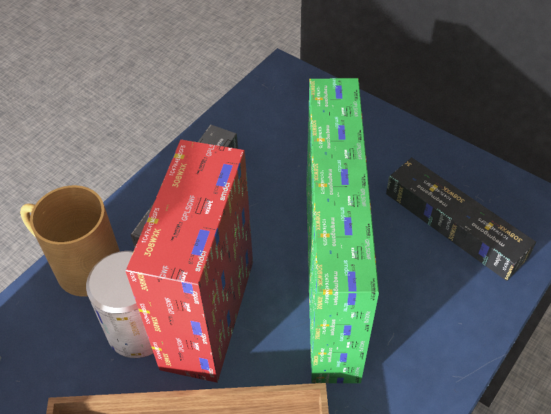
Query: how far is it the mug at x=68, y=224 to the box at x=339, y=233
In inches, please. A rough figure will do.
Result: About 14 inches, straight-line.
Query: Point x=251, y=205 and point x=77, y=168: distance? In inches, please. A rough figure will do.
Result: It's about 49 inches.
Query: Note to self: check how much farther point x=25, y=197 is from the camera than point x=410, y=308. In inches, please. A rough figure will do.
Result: 45 inches.
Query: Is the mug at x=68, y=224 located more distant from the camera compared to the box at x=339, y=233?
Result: yes
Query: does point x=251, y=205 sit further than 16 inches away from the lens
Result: yes
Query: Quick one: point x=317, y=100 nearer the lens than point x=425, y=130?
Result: yes
